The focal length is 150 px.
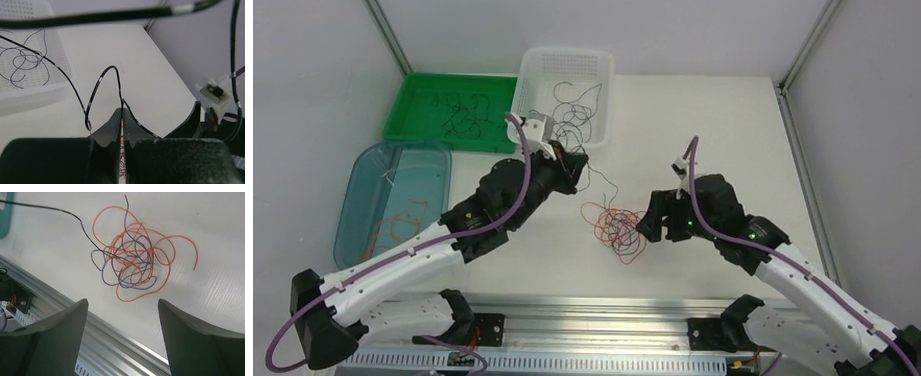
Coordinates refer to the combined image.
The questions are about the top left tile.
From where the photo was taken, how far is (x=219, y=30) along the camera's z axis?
0.614 meters

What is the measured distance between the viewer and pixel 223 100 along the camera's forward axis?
0.226 metres

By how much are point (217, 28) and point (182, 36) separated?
6.58 inches

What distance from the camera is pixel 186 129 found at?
0.909 ft

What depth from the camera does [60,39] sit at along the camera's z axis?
0.434m

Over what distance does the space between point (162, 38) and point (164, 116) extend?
50.1cm

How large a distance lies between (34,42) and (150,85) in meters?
0.451

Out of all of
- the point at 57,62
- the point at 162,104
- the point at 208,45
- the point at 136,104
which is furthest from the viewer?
the point at 208,45

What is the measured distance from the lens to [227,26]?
1.928 feet

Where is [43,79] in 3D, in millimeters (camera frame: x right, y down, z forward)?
(-229, -49, 461)

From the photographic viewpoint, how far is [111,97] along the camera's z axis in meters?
0.524

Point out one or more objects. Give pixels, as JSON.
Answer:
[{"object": "basket", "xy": [34, 98]}, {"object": "black cable", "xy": [100, 79]}]

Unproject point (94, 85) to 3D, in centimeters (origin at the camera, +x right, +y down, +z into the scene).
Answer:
(-8.3, -3.5, 52.7)

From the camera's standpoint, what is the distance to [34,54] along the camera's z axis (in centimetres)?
49.1

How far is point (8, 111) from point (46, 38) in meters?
0.266

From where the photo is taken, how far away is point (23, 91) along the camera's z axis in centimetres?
32.1

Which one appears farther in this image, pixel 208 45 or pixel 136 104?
pixel 208 45

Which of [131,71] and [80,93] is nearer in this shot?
[80,93]
